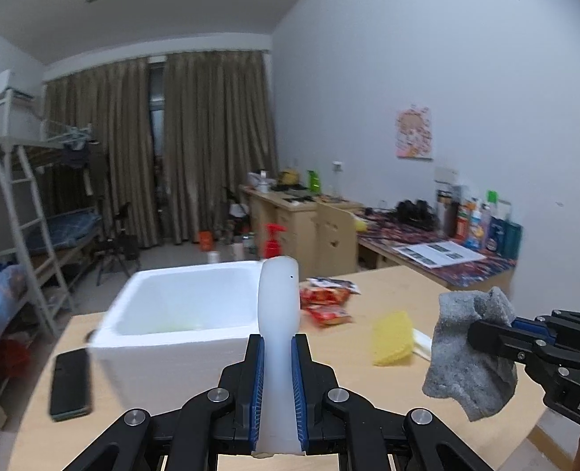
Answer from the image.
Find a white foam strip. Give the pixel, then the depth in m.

279,318, 0.13 meters

